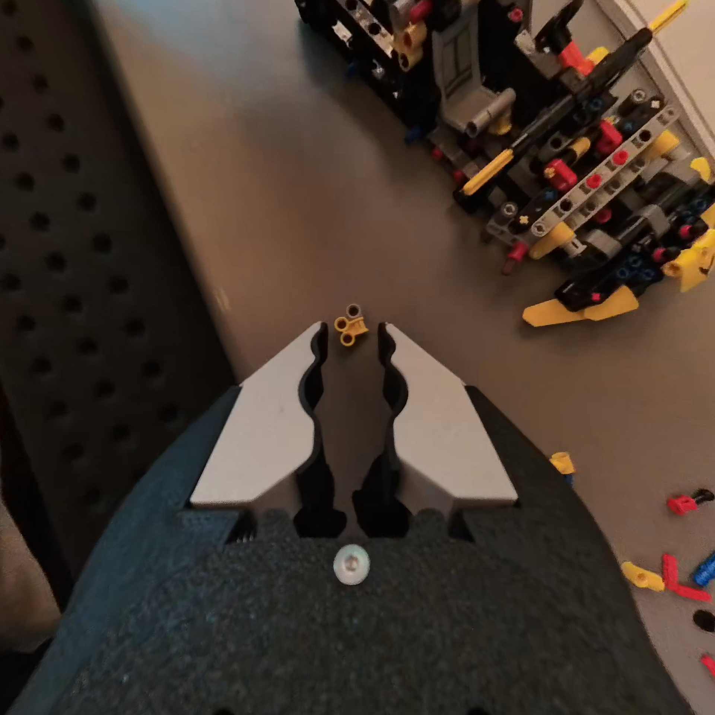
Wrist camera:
Input: Measure the straight-line distance from the grey pin seen at (354, 311) to the grey table seen at (309, 193). Answer in cm. Digits only.
Output: 7.0
Input: Estimate the camera's range to the grey table seen at (309, 193). Answer in cm. Digits only.
Output: 16.4
Input: Of pixel (64, 25) and pixel (450, 480), which one is farther from the camera?
Output: pixel (64, 25)
Input: Tell me the distance from the viewpoint to the grey pin seen at (354, 311). Answer in cm. Digits only.
Output: 15.9
Input: Determine the distance from the perforated panel seen at (58, 232) to pixel (450, 480). Answer in cm. Digits only.
Output: 19.9
Input: I'd like the distance from the camera to pixel (705, 486). Answer in cm. Digits only.
Output: 15.4
Input: Next, the distance between pixel (13, 442) and pixel (265, 473). Answer in cm. Digits only.
Output: 21.2
